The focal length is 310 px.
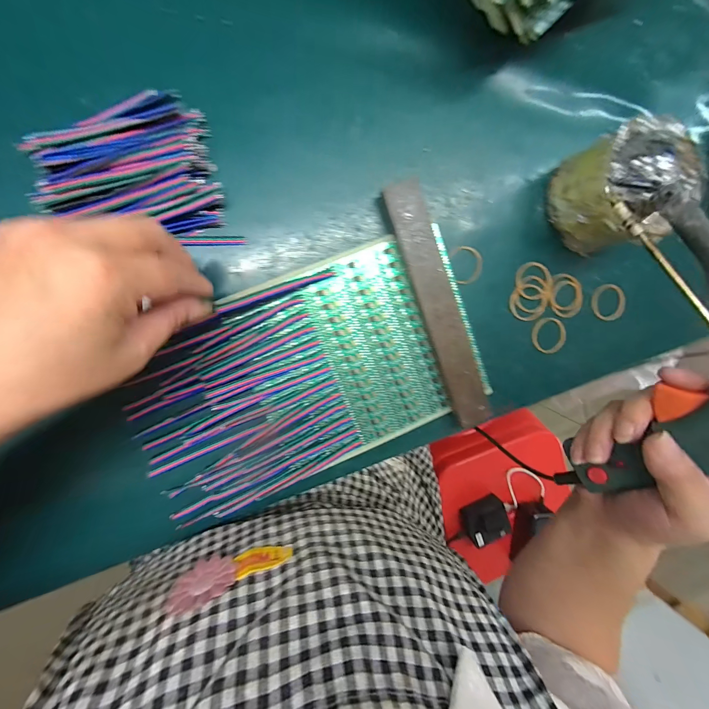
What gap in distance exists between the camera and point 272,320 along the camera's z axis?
256 mm

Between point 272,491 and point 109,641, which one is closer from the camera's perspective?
point 109,641

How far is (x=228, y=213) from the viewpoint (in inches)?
9.51

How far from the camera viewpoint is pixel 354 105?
24.7cm

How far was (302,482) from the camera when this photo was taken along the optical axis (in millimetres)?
276

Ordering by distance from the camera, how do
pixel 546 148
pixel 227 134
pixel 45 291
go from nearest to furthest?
pixel 45 291 < pixel 227 134 < pixel 546 148

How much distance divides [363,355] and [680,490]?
0.215 meters

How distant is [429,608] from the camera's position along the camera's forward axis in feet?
0.622

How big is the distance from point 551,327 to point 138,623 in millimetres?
373

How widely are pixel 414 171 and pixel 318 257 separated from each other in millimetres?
108

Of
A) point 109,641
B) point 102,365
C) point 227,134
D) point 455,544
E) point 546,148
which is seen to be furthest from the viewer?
point 455,544

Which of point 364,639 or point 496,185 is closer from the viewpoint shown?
point 364,639

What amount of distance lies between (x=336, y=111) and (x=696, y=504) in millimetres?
351

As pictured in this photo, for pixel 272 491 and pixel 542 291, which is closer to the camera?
pixel 272 491

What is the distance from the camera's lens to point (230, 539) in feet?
0.757

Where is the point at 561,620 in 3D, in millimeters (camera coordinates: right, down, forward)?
(191, 245, 289)

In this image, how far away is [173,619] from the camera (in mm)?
173

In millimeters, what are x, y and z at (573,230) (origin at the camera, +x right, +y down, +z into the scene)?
(189, -107, 271)

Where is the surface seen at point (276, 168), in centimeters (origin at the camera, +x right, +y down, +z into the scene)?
(-6.1, -14.4, 24.3)

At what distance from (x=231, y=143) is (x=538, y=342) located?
0.309m

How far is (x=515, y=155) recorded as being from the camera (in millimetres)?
270

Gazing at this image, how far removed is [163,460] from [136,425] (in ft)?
0.114

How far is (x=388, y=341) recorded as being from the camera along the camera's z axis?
272 mm
